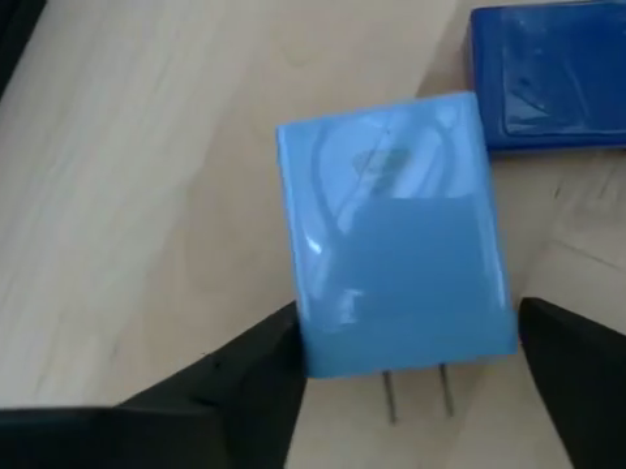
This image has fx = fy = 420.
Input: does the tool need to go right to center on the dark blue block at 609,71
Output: yes
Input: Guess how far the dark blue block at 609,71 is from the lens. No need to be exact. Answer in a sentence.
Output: The dark blue block at 609,71 has a depth from the camera of 9 cm.
